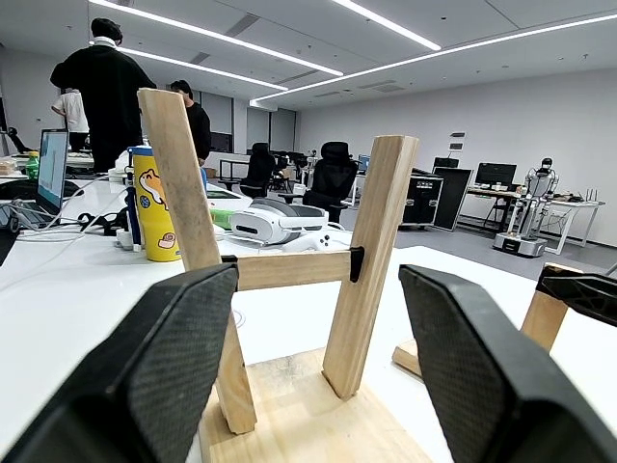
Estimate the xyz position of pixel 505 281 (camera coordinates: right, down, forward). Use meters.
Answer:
(0.397, 0.060, 0.610)

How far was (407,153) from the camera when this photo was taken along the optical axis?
0.22 meters

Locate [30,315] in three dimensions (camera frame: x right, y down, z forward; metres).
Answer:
(-0.348, 0.078, 0.355)

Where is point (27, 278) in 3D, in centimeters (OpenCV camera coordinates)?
(-44.9, 4.1, 45.4)

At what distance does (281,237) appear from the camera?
0.71 metres

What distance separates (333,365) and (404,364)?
106 mm

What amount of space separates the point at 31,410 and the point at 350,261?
0.28 m

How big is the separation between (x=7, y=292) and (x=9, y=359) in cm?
18.6

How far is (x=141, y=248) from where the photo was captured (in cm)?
60.4

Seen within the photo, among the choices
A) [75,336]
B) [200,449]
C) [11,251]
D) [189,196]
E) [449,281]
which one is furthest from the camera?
[11,251]

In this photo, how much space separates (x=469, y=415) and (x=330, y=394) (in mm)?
204

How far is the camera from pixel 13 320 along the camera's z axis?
0.34 metres

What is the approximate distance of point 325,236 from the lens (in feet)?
2.29

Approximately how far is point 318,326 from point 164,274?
30.2 centimetres

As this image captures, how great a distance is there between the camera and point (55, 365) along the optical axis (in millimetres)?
280

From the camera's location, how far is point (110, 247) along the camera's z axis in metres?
0.63

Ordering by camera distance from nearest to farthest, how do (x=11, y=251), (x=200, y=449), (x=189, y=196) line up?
(x=189, y=196) → (x=200, y=449) → (x=11, y=251)

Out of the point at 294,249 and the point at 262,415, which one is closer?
the point at 262,415

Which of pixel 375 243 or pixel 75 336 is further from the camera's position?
pixel 75 336

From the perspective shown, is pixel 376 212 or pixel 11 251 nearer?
pixel 376 212

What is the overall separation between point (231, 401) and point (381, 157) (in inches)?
8.12

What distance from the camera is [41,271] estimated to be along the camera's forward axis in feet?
1.58

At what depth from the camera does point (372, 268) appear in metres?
0.23
